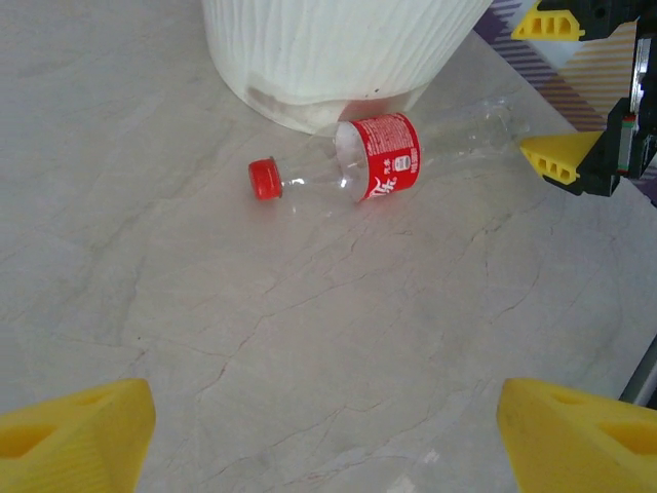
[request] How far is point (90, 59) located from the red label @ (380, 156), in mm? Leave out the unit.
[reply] 259
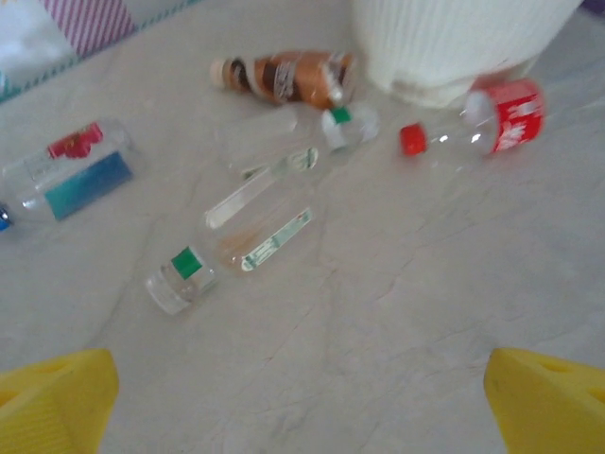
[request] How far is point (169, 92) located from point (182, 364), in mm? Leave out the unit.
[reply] 317
